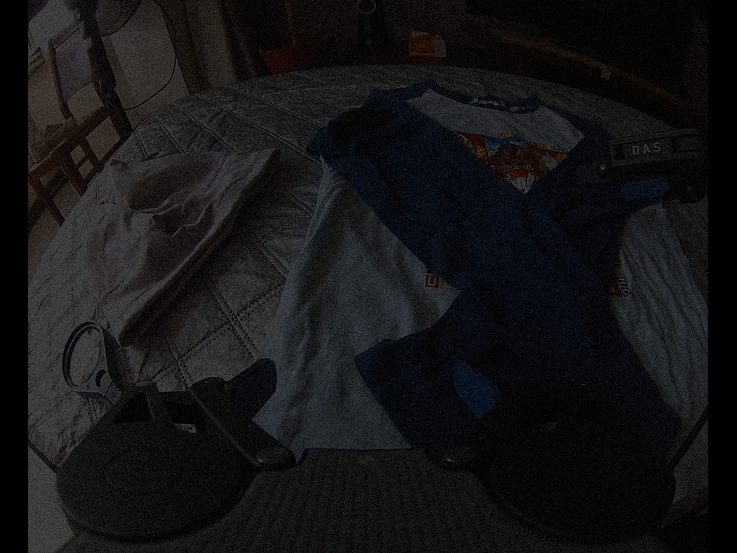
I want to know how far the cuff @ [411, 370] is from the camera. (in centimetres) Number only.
15.1

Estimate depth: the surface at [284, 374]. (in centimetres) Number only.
16.1

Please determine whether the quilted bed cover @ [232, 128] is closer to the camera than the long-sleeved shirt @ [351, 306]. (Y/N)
N

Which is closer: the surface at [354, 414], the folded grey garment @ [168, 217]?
surface at [354, 414]

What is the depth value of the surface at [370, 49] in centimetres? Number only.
80.4

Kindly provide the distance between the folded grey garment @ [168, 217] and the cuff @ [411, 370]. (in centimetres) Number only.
22.3

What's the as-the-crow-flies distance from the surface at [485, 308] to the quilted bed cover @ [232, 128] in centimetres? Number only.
35.4

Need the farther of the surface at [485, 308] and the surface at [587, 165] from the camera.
surface at [587, 165]

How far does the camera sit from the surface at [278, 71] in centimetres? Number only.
73.3

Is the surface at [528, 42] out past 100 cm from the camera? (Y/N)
N

